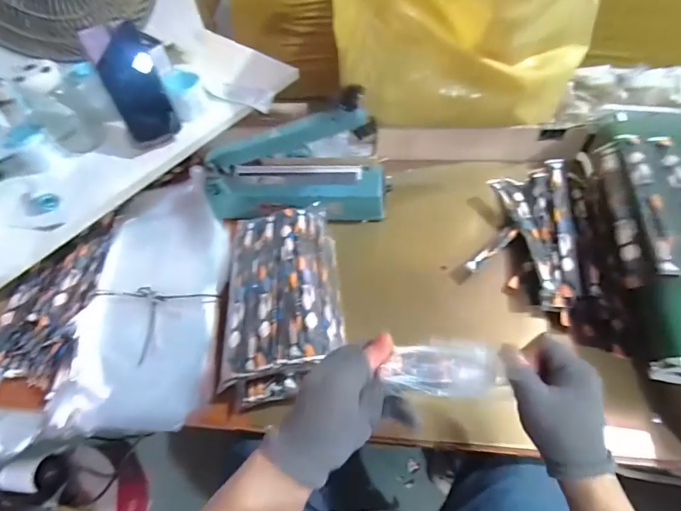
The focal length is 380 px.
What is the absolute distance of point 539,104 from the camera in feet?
2.10

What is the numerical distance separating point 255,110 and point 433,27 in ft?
1.07

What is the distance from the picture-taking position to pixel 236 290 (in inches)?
20.64

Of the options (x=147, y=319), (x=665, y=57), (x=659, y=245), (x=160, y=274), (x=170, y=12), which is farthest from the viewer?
(x=665, y=57)

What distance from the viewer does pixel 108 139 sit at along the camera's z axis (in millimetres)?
654

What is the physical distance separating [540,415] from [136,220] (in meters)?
0.65

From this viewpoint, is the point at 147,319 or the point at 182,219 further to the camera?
the point at 182,219

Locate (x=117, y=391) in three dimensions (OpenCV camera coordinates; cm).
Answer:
(-30.1, 18.4, 50.9)

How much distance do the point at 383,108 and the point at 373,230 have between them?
0.21 metres

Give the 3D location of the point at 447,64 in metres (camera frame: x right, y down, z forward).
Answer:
(0.159, -0.283, 0.558)

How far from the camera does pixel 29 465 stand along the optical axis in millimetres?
746

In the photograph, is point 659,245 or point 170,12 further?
point 170,12

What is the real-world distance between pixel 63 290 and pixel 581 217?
79.4 centimetres

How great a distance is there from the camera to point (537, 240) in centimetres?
57.3

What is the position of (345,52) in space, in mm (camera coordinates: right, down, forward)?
(8, -334, 620)

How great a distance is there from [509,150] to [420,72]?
241 mm

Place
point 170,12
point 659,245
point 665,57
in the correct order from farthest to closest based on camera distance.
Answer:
point 665,57, point 170,12, point 659,245

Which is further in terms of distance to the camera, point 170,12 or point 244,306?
point 170,12

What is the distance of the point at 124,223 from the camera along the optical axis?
0.64 metres

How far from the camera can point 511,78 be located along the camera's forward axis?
0.57 m

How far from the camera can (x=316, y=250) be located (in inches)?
21.33

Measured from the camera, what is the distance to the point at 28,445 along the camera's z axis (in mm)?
724

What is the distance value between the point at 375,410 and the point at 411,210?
62.7 cm
